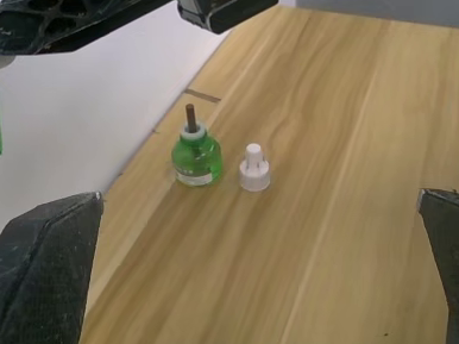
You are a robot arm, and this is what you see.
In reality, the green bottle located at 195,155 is 3.8 cm wide.
